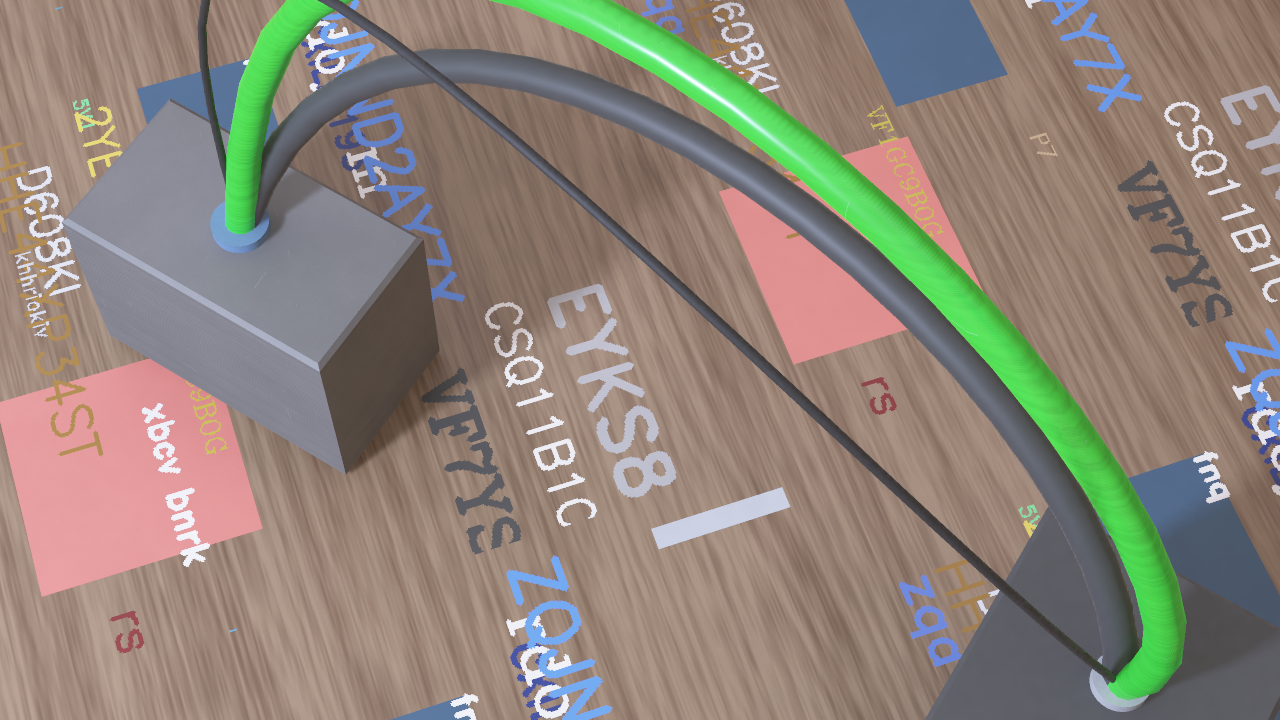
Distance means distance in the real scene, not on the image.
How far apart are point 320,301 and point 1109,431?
1.128 feet

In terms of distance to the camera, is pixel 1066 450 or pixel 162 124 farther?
pixel 162 124

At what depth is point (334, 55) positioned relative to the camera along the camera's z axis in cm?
101.4

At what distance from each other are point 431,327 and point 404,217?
79 millimetres

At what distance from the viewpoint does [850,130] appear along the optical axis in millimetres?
999

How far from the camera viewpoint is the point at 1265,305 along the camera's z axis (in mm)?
958

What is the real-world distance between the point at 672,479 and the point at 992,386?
257 mm

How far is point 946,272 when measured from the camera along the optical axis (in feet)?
2.04

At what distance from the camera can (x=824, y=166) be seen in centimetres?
62.2

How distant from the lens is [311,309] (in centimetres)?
83.8

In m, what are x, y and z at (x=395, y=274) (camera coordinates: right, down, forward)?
(-0.096, -0.034, 0.848)

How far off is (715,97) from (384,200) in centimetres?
37.6

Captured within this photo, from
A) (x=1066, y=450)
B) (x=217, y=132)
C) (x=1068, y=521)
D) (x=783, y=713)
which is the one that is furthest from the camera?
(x=783, y=713)

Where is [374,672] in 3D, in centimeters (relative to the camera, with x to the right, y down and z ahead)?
(-10.8, 12.7, 87.3)

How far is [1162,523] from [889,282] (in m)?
0.28

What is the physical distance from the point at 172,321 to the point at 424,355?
0.11 metres

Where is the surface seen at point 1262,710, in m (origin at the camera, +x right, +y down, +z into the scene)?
(0.212, 0.120, 0.732)

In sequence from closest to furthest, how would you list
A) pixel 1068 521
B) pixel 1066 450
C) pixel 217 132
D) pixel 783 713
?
1. pixel 1066 450
2. pixel 1068 521
3. pixel 217 132
4. pixel 783 713

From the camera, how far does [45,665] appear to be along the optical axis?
2.861 feet

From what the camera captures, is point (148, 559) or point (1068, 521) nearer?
point (1068, 521)

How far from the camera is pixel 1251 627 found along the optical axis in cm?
74.6

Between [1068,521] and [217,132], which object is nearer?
[1068,521]

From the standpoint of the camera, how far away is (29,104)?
3.277ft
